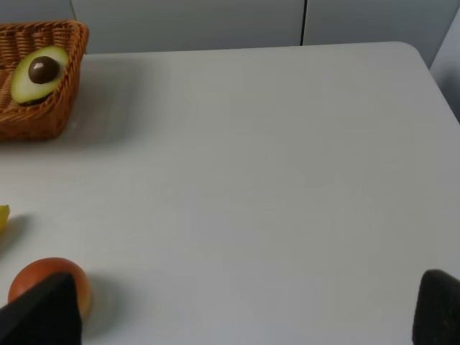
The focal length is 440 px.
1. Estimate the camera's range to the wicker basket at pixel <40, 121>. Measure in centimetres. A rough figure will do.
The wicker basket at pixel <40, 121> sits about 48 centimetres away.
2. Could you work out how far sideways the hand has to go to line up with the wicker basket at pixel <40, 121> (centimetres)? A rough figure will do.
That's 20 centimetres to the left.
